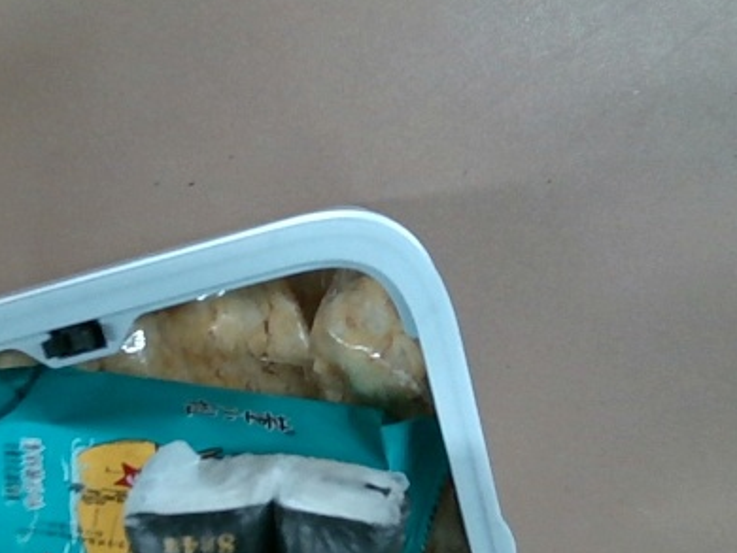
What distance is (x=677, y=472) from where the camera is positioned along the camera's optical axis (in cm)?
27.5

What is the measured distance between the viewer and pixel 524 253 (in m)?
0.261

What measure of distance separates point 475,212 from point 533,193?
0.021 m

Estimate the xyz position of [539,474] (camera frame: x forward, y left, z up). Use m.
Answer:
(0.274, -0.064, -0.074)

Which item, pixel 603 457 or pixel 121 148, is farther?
pixel 603 457

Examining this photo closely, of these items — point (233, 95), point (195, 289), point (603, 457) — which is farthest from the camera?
point (603, 457)

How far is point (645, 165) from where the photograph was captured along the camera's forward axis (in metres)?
0.258

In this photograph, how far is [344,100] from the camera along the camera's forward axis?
25.2 cm

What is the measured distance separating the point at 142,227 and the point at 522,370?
0.478 ft

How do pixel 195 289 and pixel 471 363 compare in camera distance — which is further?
pixel 471 363

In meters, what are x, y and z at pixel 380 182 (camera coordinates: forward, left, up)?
(0.256, -0.004, 0.032)

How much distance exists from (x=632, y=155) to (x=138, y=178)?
0.170m

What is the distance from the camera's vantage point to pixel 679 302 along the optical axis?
0.871 feet

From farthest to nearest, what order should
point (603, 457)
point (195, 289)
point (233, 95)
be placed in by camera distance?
point (603, 457) → point (233, 95) → point (195, 289)

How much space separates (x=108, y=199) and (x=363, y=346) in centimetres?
13.0

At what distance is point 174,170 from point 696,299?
0.619ft

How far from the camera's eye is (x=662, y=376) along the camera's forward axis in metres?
0.269

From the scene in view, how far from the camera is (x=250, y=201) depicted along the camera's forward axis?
256mm

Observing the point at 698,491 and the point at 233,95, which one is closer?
the point at 233,95

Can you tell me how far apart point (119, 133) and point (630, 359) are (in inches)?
7.79

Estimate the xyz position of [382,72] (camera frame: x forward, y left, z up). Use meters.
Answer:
(0.251, -0.004, 0.068)

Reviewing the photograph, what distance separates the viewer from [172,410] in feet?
0.536

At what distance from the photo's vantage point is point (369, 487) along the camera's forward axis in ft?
0.401
